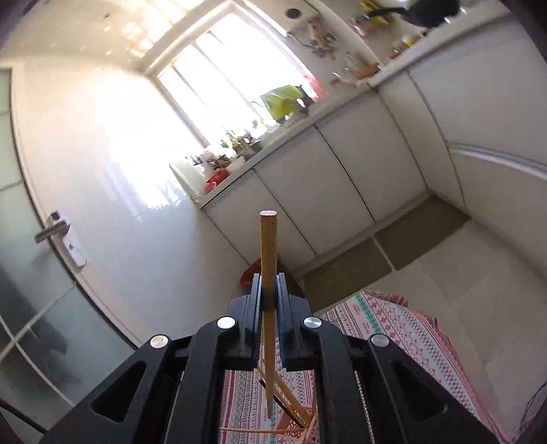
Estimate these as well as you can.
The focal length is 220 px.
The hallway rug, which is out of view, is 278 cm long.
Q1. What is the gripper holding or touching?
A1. It appears to be holding an upright, light brown stick between its black fingers.

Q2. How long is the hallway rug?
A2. The hallway rug is 278 cm long.

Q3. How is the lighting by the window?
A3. Very bright and overexposed

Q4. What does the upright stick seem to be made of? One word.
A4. Wood

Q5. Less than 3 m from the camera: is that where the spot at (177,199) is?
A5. yes

